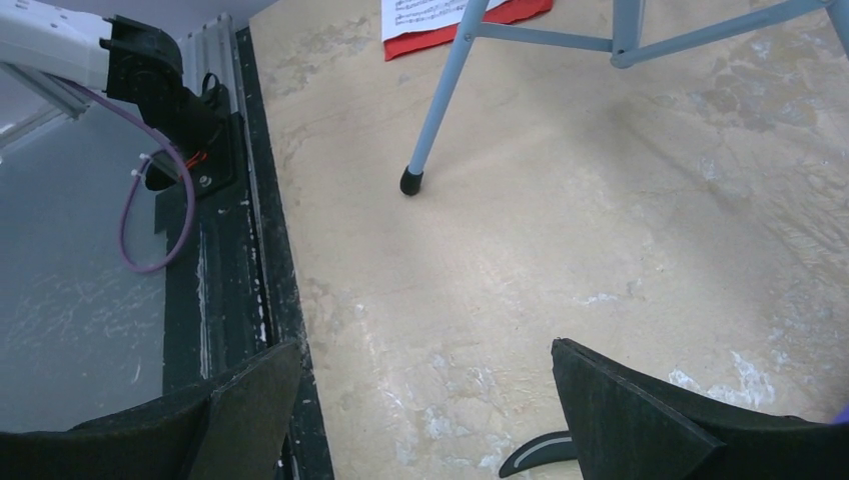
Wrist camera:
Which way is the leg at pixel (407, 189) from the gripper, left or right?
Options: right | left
left
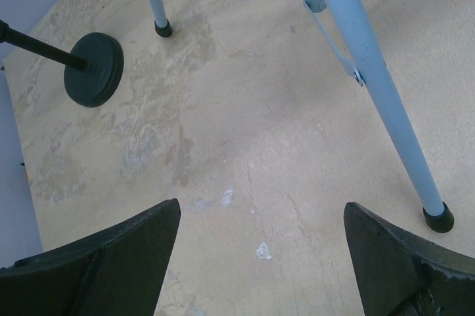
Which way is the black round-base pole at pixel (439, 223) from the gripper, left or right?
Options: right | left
right
